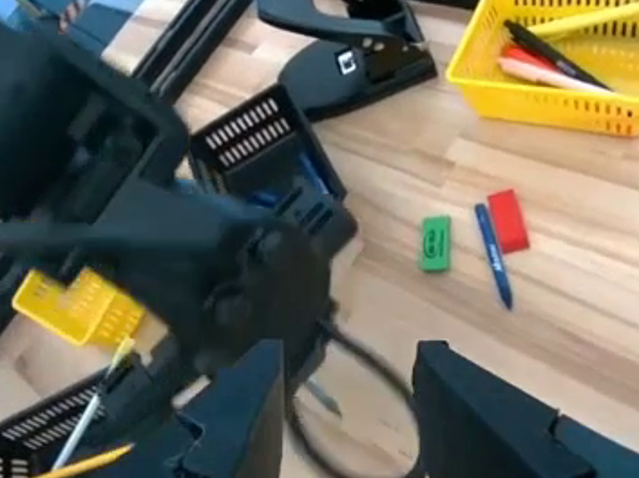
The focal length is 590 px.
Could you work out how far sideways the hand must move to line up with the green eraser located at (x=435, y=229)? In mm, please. right by 96
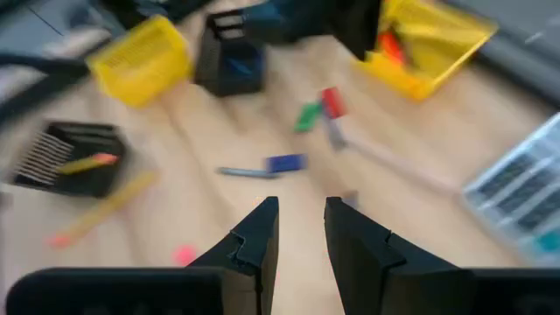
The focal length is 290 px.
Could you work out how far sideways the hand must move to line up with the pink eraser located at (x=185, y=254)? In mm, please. left by 126
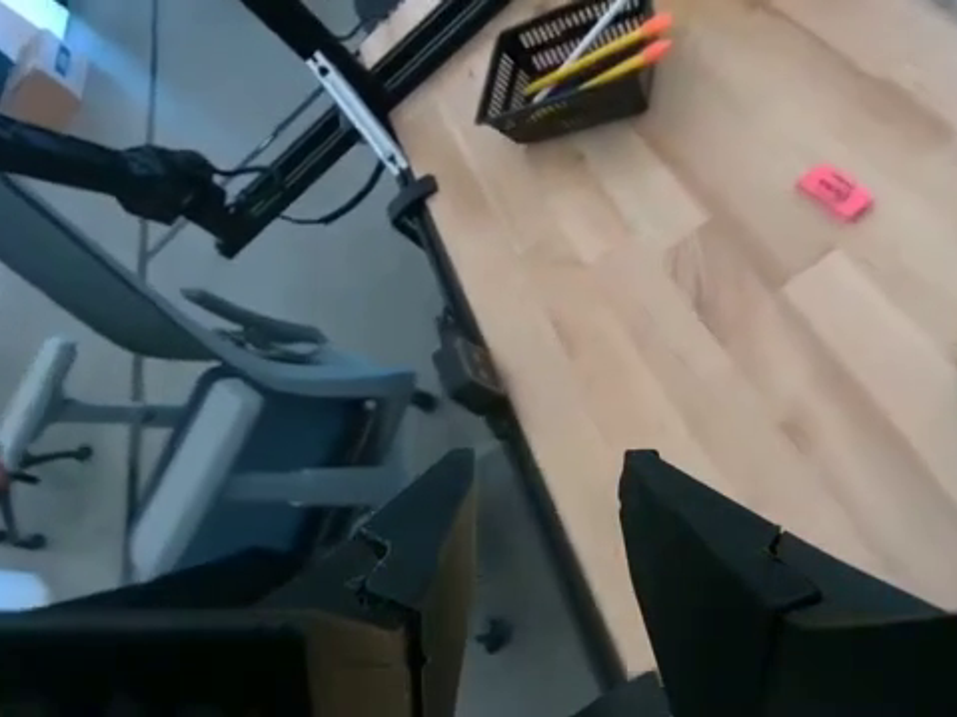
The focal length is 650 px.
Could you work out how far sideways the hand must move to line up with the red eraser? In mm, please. right by 213
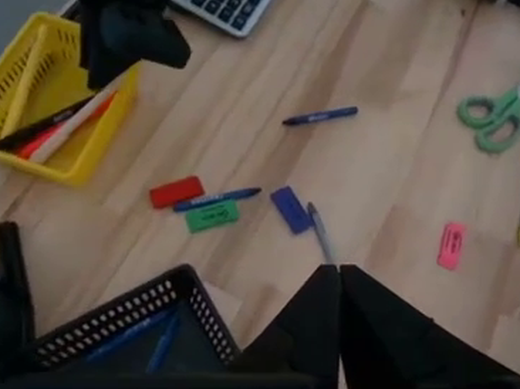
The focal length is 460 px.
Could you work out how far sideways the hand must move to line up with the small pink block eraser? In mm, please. right by 145
